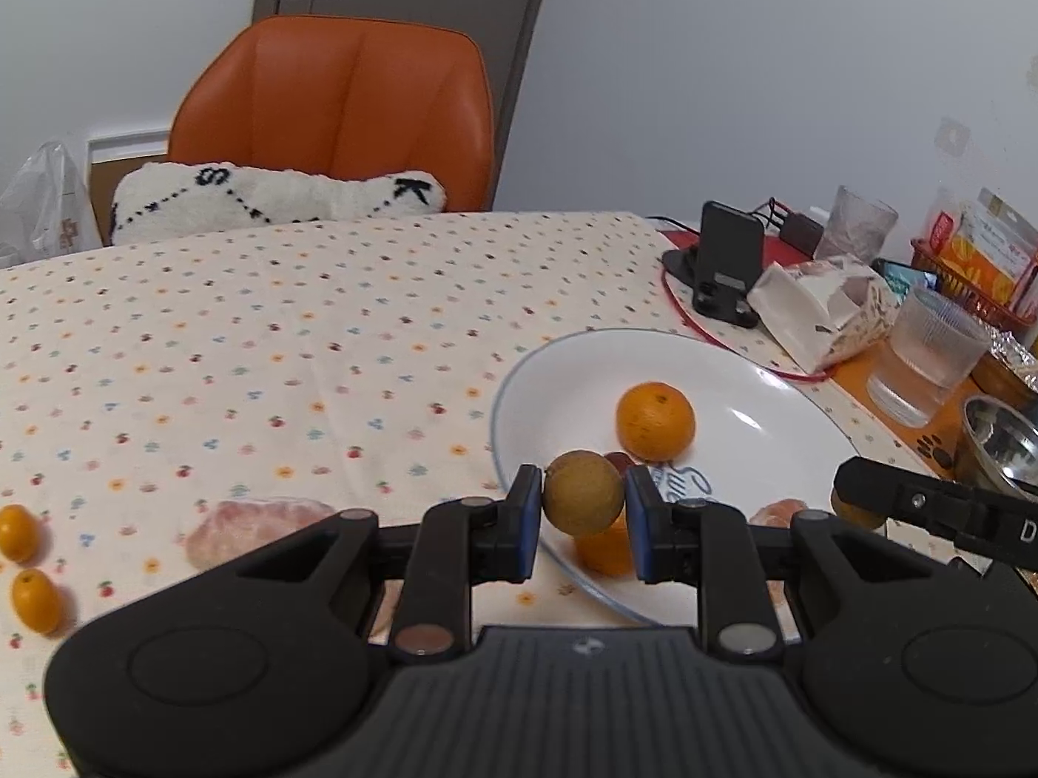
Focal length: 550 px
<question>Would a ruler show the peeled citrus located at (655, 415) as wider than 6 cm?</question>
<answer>No.</answer>
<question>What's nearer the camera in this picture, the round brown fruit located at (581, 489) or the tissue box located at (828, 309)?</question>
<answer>round brown fruit</answer>
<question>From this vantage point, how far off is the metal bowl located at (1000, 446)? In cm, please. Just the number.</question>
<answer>38.1</answer>
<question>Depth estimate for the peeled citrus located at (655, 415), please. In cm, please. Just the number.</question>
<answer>27.8</answer>
